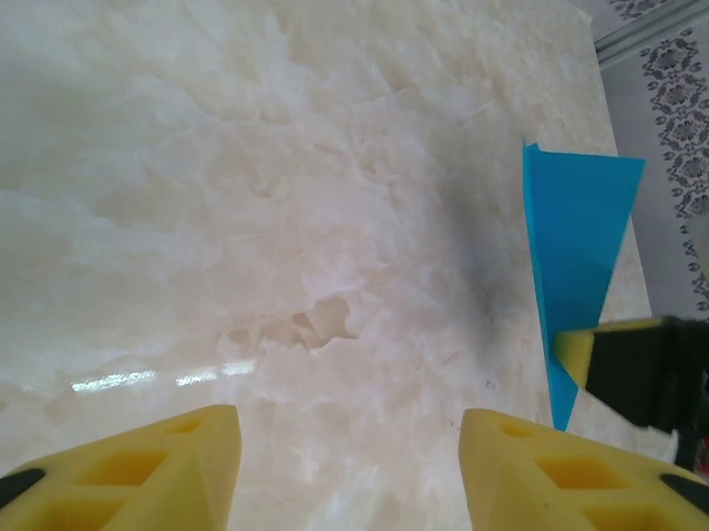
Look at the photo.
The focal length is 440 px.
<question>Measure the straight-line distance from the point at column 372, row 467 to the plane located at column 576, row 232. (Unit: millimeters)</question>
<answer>Approx. 189 millimeters.</answer>
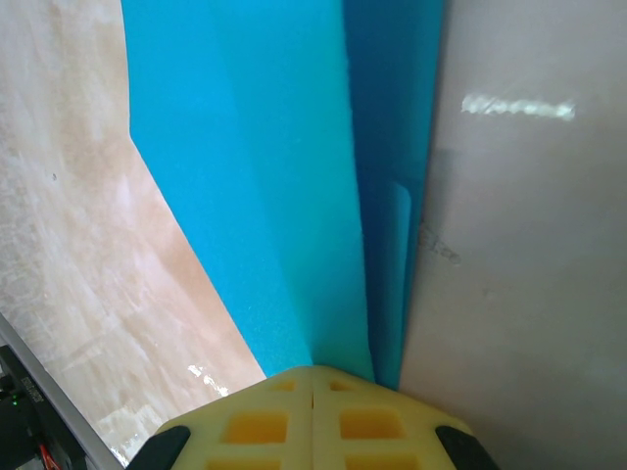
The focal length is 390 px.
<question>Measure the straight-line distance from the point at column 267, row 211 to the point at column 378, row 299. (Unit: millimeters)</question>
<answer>Approx. 32 millimeters.</answer>
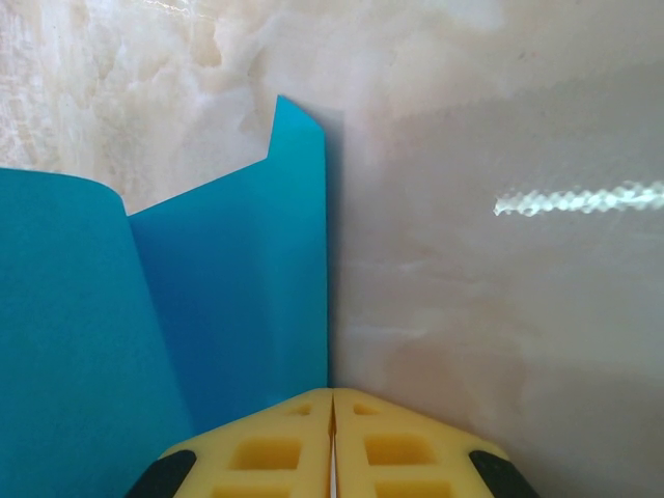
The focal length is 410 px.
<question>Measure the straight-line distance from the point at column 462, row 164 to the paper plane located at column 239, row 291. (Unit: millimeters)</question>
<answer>Approx. 61 millimeters.</answer>
